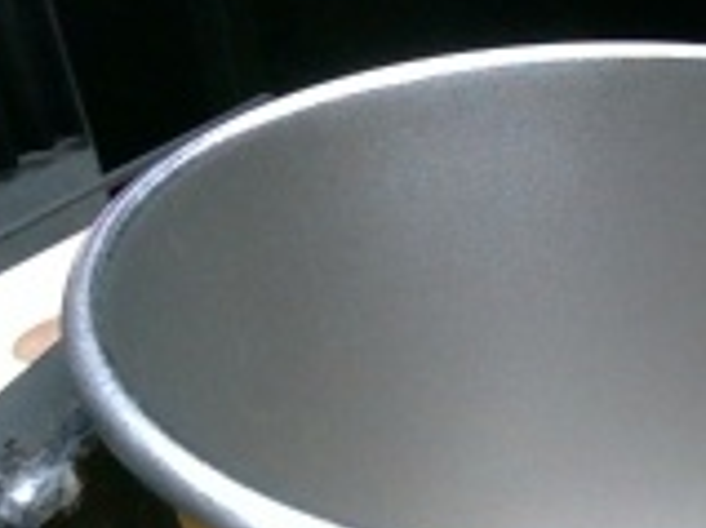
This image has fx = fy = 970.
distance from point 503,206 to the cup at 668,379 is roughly 0.03 m
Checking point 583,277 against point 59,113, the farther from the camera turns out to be point 59,113.
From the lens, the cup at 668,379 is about 0.11 m away.
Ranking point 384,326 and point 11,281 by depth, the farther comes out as point 11,281.
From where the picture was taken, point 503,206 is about 0.10 m away.
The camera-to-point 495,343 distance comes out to 0.11 m.
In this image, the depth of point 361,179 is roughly 0.09 m.
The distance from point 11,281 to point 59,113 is 2.26 m.
